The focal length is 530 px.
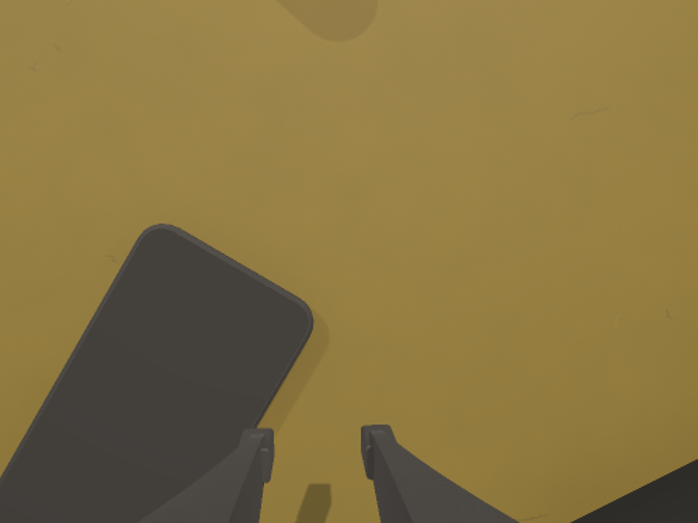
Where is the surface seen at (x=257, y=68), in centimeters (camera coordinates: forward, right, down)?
(21.4, -3.6, -7.6)

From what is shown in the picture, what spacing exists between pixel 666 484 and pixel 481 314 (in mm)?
107

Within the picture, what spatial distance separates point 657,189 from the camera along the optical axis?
0.760 feet

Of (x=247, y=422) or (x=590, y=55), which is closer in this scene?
(x=247, y=422)

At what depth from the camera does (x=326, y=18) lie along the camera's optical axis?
21.7 cm

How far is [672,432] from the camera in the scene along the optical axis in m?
0.23

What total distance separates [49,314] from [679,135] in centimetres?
26.8

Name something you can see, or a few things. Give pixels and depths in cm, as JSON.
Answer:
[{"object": "phone", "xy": [138, 407], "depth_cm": 20.2}]

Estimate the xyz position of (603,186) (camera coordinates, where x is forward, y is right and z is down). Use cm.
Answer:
(22.9, 10.5, -3.1)

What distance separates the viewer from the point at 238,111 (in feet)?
0.70

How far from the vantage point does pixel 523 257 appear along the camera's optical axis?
226mm

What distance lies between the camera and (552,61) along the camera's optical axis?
0.23 meters

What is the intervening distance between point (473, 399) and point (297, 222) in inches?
4.12

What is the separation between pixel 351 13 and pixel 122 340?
0.16m

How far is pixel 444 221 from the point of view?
0.730ft

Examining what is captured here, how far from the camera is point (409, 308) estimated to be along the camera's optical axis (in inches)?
8.72
